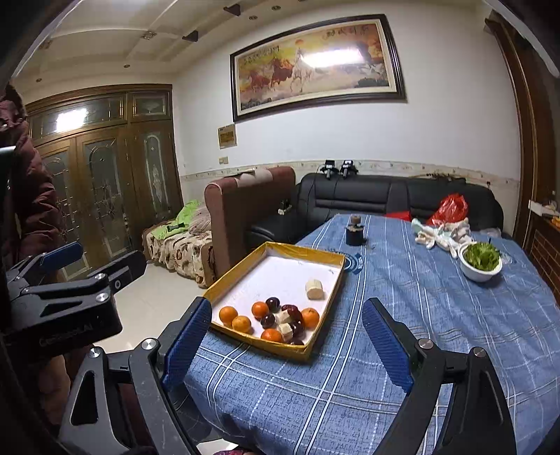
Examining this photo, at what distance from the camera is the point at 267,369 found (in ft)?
0.911

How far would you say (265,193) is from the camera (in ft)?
5.824

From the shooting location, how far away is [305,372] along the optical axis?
0.884 feet

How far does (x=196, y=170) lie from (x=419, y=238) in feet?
10.405

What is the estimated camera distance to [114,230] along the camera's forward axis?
229.9cm

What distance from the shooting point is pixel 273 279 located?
1.674 feet

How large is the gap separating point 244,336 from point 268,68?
2553mm

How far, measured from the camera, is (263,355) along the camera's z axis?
0.306 meters

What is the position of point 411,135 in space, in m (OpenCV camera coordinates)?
(1.085, -0.906, 1.451)

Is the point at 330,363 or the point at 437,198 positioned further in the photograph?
the point at 437,198

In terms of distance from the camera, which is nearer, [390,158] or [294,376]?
[294,376]

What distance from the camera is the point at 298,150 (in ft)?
6.765

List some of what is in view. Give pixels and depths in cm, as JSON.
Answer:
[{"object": "small dark jar", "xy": [355, 233], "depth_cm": 65.5}, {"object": "table", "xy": [403, 315], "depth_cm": 35.4}, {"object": "shallow yellow-rimmed tray", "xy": [280, 246], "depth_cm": 59.9}]

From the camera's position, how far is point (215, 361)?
0.945 feet

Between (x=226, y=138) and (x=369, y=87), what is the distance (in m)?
1.825

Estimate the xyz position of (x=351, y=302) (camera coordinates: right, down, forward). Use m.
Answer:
(0.137, 0.126, 0.416)

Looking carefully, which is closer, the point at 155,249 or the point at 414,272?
the point at 414,272

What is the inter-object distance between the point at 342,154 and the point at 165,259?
214.0 centimetres
